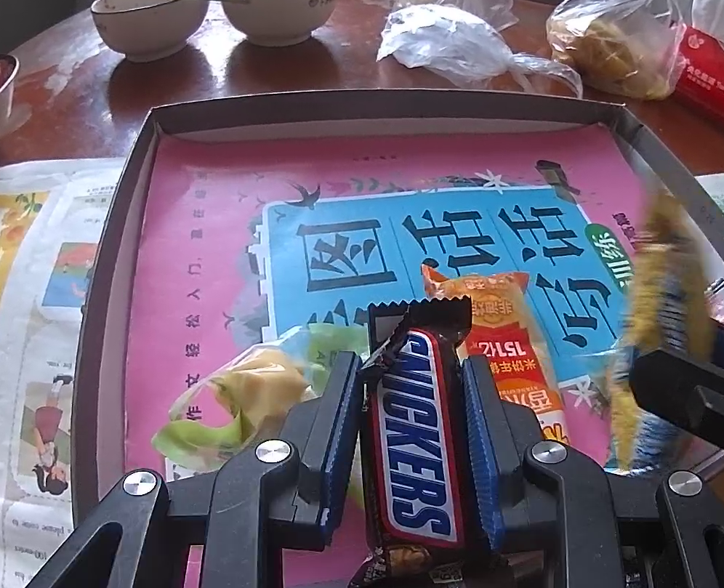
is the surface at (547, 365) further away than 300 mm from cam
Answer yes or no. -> No
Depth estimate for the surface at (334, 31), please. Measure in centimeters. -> 38.6 cm
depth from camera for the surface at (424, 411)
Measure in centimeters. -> 10.6 cm
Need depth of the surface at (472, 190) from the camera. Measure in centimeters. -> 22.6 cm
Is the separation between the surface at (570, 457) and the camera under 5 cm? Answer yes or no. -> No
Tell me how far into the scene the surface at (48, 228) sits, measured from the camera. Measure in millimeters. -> 202 mm
